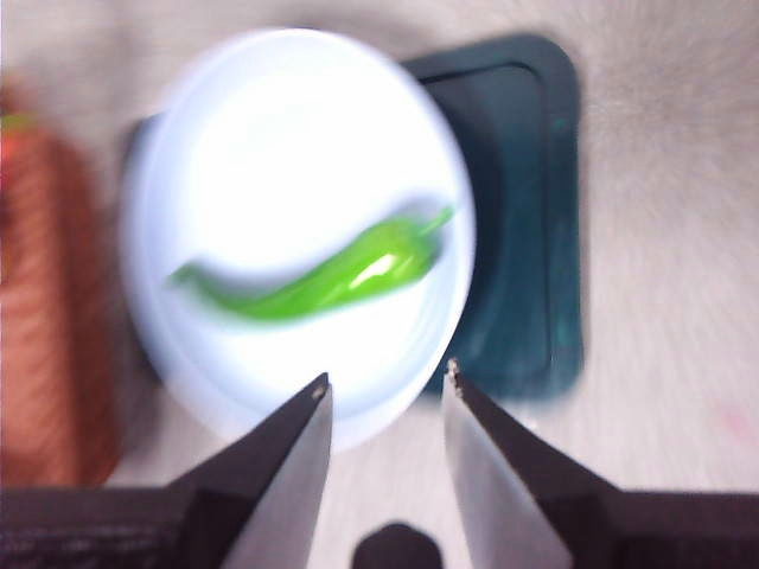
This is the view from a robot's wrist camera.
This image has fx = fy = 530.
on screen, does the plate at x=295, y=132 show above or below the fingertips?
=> above
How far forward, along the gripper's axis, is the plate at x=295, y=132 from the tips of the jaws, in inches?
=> about 6.9 in
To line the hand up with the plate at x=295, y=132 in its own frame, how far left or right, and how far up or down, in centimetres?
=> 4.8 cm to the left, 4.5 cm up
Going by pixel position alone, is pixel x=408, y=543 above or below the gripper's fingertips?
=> below
